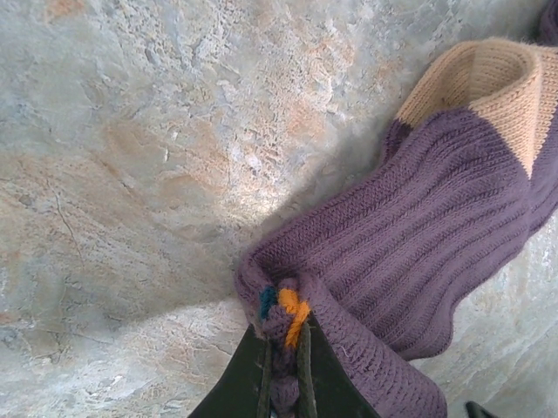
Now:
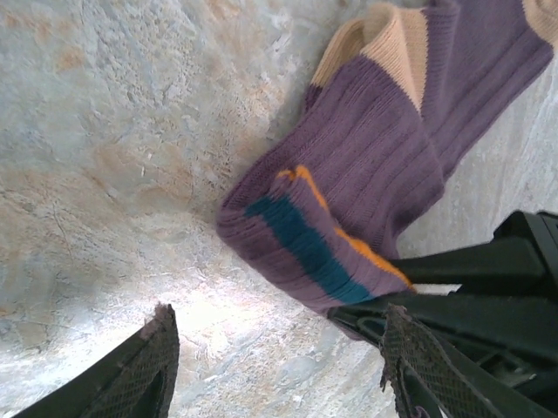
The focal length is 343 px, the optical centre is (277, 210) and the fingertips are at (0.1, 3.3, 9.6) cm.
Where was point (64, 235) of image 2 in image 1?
[72, 233]
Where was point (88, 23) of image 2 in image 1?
out of view
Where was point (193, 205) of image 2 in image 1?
[230, 197]
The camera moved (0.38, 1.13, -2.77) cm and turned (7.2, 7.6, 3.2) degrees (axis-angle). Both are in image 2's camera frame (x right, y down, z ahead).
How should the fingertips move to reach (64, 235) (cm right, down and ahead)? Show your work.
Match in image 1: (72, 233)
Lens distortion: small
Without the rotation = (72, 233) rotated by (-7.2, -7.6, -3.2) degrees = (3, 296)
Parallax in x = 3 - 64 = -61 px
Pixels from centre = 3 - 277 = -274 px
Depth = (focal length * move right - pixels from centre * move ahead) / parallax = (343 * 0.38 - (-274) * (-2.77)) / (-61) = (130.34 - 758.98) / (-61) = -628.64 / (-61) = 10.3 cm
Right of the camera = (x - centre x) * depth / focal length = (64 - 277) * 10.3 / 343 = -6.4 cm
Down from the camera = (y - centre y) * depth / focal length = (235 - 210) * 10.3 / 343 = 0.8 cm
Offset = (right, down, depth) - fingertips = (-6.4, 0.8, 10.3) - (0.1, 3.3, 9.6) = (-6.5, -2.5, 0.7) cm
Between the fingers? no
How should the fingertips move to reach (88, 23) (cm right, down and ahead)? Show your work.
Match in image 1: out of view, so can't triangulate
Depth by eye ~ 9.7 cm
Right of the camera ~ -5.4 cm
Down from the camera ~ -5.4 cm
Offset = (right, down, depth) - fingertips = (-5.4, -5.4, 9.7) - (0.1, 3.3, 9.6) = (-5.5, -8.7, 0.1) cm
Between the fingers? no
